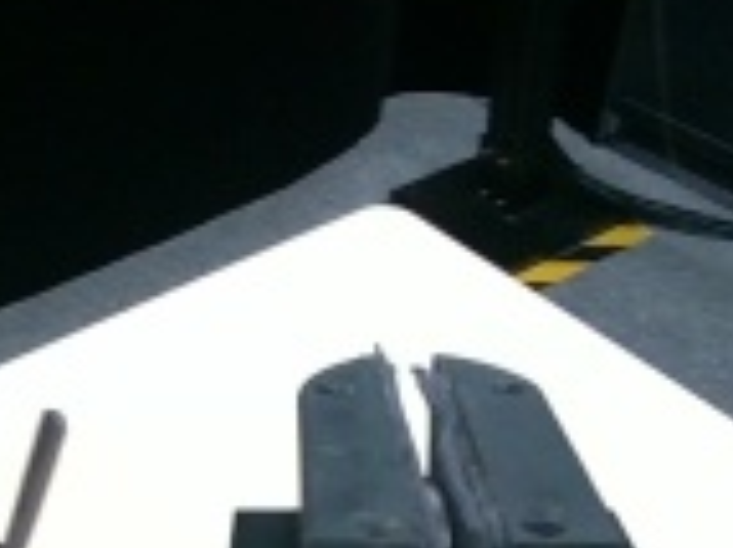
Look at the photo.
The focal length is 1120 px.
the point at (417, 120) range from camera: 79.5 inches.
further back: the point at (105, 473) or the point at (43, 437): The point at (105, 473).
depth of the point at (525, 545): 3.0 inches.
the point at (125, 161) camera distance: 55.7 inches.
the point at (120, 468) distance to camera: 23.0 inches.
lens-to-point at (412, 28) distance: 70.4 inches.
